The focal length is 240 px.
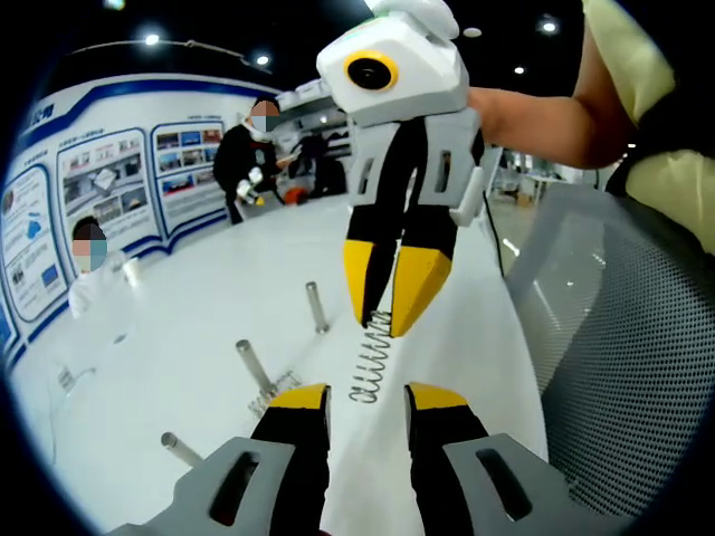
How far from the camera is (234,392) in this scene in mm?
178

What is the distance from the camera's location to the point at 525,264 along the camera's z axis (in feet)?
0.885

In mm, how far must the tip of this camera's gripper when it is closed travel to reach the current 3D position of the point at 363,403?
64

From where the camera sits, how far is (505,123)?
0.500ft

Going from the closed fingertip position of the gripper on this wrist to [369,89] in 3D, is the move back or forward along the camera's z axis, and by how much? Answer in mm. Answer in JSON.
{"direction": "back", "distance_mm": 19}

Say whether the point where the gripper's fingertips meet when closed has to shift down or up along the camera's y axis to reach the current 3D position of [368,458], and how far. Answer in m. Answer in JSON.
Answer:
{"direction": "down", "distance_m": 0.062}

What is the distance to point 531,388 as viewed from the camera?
141 millimetres

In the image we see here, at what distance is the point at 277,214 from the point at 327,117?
2.681 meters

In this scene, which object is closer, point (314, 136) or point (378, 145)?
point (378, 145)

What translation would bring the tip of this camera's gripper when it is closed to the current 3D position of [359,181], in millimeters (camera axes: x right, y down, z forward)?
(-6, -116, 23)

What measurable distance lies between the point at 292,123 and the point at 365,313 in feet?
12.302

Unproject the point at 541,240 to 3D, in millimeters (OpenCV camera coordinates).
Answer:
(238, -45, 249)

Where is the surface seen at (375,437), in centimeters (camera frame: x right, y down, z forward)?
(0.9, 11.3, 13.6)

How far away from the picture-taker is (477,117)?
0.324ft

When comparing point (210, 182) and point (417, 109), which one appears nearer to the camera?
point (417, 109)

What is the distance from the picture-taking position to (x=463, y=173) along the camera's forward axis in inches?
4.00

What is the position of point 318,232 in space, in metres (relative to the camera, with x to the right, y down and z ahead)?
(-0.127, -0.119, 0.668)

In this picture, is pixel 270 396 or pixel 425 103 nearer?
pixel 425 103

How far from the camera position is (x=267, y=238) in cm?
70.9

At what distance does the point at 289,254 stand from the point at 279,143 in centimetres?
241.4

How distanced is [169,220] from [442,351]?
242.5 cm

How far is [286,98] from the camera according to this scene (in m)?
2.012

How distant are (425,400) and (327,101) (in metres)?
2.784

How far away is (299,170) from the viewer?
221.9 cm

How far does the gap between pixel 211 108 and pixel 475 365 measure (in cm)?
306.7

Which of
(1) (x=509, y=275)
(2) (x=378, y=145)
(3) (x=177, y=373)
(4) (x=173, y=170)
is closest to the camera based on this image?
(2) (x=378, y=145)

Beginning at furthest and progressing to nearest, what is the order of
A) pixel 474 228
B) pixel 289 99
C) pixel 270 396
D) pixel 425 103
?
pixel 289 99 > pixel 474 228 > pixel 270 396 > pixel 425 103
